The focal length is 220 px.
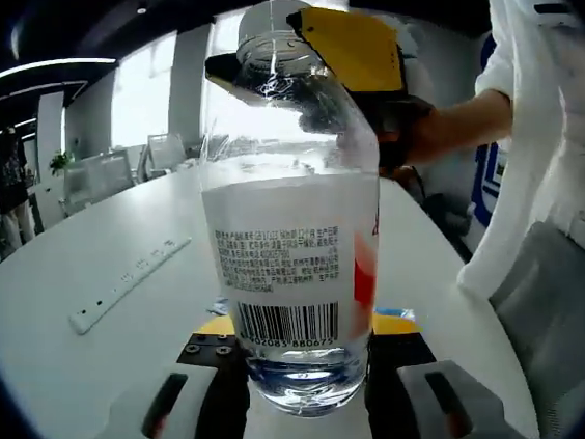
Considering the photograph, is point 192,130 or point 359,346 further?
point 192,130

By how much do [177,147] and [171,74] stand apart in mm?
1395

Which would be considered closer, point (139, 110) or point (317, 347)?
point (317, 347)

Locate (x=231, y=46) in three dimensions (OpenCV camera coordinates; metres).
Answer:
(-0.798, -2.224, 2.105)

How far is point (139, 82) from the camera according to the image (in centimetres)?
243.5

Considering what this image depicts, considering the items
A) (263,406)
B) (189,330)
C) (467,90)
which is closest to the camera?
(263,406)

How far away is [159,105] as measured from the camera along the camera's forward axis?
2.545 meters

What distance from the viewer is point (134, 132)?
9.160ft

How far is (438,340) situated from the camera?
0.645 ft

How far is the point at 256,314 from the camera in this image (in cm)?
6.4

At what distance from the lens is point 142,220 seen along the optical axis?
48.5 centimetres

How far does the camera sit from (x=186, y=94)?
2.294 m

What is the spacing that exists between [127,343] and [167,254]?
20.0cm

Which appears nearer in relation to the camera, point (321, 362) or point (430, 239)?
point (321, 362)

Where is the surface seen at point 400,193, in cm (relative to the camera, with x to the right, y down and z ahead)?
(43.8, -10.7, 81.4)

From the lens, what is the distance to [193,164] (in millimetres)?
1853

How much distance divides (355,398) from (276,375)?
0.476 ft

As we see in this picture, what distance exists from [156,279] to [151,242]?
0.136 metres

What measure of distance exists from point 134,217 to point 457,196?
2156 millimetres

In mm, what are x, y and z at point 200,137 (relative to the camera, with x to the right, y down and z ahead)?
(-1157, -1029, 2467)

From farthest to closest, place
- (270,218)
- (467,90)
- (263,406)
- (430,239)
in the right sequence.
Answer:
1. (467,90)
2. (430,239)
3. (263,406)
4. (270,218)

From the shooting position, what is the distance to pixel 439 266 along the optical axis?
0.349 metres

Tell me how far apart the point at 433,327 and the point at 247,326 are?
0.883 feet
